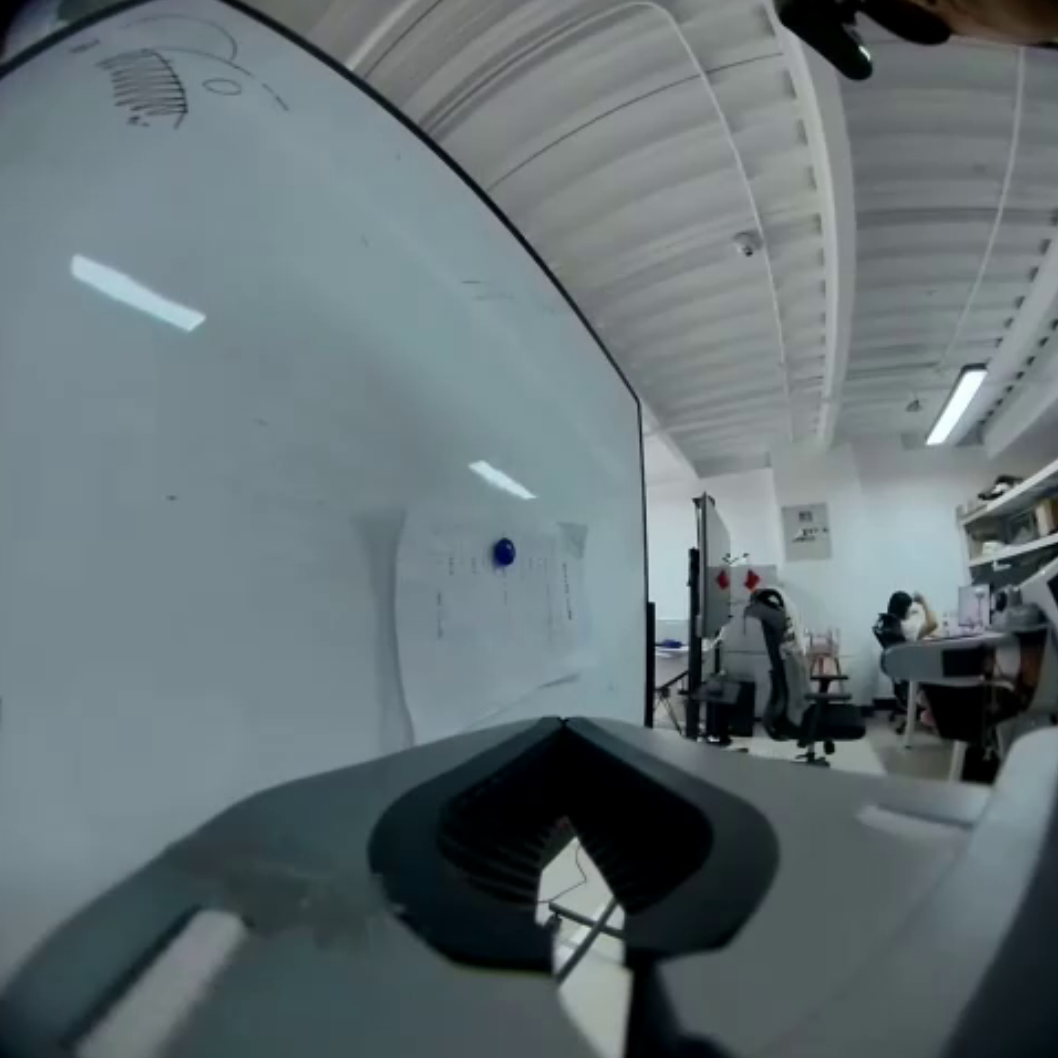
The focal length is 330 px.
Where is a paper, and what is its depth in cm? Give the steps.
Location: (485, 631)
Endpoints: (487, 523), (498, 709)
Size in the image = sqrt((498 - 487)**2 + (709 - 523)**2) = 186 px
True size ~ 18.5 cm
Depth = focal length * true size / size in the image = 330 * 18.5 / 186 = 32.8 cm
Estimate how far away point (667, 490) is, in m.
3.390
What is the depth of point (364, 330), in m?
0.212
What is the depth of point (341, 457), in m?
0.202
